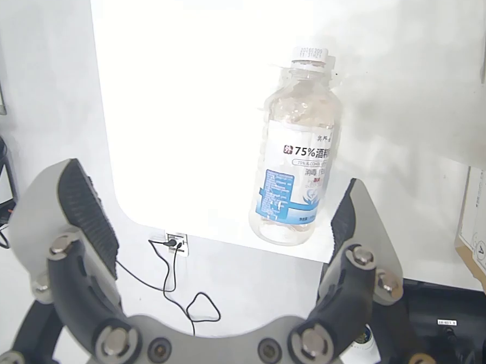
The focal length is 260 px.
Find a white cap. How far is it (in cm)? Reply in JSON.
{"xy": [304, 55], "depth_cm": 21.4}
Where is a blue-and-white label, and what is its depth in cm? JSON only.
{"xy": [297, 153], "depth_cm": 21.9}
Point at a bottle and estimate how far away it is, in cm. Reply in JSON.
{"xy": [302, 111], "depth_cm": 21.2}
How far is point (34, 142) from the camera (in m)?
1.42
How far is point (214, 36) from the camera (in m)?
0.28
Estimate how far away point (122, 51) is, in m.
0.33
